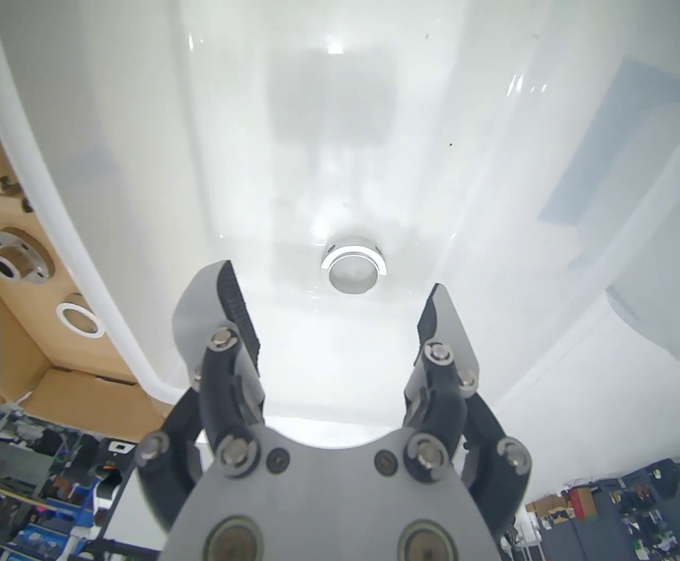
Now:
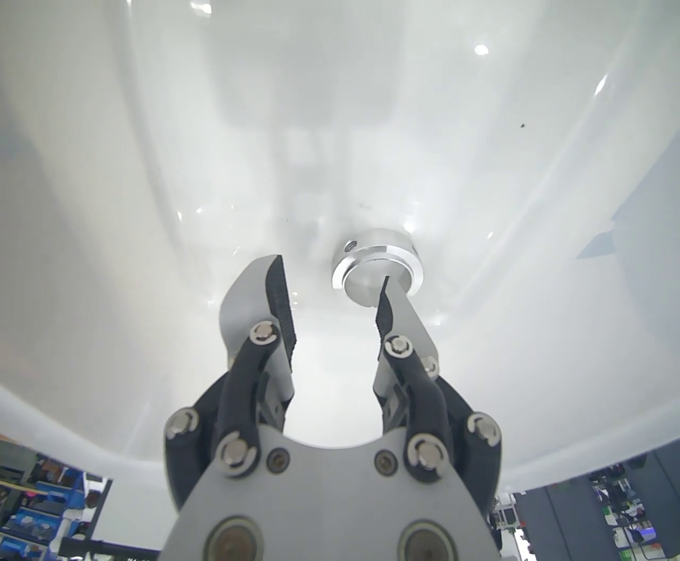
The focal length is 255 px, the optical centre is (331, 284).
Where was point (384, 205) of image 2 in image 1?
[356, 211]
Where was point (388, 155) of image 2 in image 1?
[354, 176]
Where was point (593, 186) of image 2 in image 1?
[512, 191]
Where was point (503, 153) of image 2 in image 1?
[435, 171]
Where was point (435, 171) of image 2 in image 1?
[388, 186]
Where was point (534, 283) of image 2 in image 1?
[484, 272]
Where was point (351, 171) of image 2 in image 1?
[330, 187]
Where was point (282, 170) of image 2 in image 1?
[283, 188]
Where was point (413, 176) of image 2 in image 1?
[373, 190]
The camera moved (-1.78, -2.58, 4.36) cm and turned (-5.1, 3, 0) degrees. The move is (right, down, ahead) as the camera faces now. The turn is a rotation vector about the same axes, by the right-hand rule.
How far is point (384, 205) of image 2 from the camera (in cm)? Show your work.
In image 1: (356, 211)
Lens distortion: small
Without the rotation = (356, 211) rotated by (5.1, -3, 0) degrees = (343, 186)
Disparity in x = 343 - 384 = -41 px
Pixels from centre = 343 - 331 = 12 px
Depth = (focal length * move right - pixels from centre * move ahead) / disparity = (255 * (-1.78) - 12 * 4.36) / (-41) = (-453.9 - 52.32) / (-41) = -506.22 / (-41) = 12.3 cm
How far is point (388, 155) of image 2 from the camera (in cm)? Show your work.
In image 1: (354, 176)
Lens distortion: small
Without the rotation = (354, 176) rotated by (5.1, -3, 0) degrees = (341, 149)
Disparity in x = 341 - 388 = -47 px
Pixels from centre = 341 - 331 = 10 px
Depth = (focal length * move right - pixels from centre * move ahead) / disparity = (255 * (-1.78) - 10 * 4.36) / (-47) = (-453.9 - 43.6) / (-47) = -497.5 / (-47) = 10.6 cm
